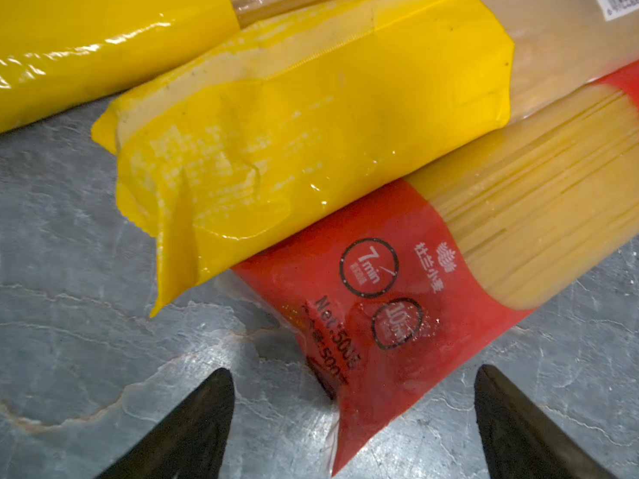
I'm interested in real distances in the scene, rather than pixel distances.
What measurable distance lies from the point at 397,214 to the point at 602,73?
112mm

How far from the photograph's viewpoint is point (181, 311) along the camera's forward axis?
133mm

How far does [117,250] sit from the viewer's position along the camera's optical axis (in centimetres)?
13.3

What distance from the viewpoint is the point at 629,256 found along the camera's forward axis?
0.447 feet

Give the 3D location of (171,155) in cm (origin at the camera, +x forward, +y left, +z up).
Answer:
(9.7, 4.5, 2.5)

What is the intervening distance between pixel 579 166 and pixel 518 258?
0.048 meters

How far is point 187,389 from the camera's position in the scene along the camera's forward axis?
0.431 feet

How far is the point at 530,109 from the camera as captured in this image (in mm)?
110

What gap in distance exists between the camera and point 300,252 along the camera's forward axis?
0.109 meters

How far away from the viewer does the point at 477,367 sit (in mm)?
132

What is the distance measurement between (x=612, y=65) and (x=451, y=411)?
162mm

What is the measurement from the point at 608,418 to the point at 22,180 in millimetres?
286

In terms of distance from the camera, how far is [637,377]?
0.440 ft

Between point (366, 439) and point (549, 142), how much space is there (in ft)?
0.435

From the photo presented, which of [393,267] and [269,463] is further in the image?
[269,463]

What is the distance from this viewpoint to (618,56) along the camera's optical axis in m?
0.105

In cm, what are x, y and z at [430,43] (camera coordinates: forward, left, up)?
(10.2, -4.3, 7.0)

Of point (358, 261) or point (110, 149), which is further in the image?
point (110, 149)

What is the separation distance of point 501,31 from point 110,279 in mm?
181

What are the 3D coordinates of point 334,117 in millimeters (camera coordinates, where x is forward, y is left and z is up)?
(104, -6, 42)

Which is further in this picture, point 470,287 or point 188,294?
point 188,294
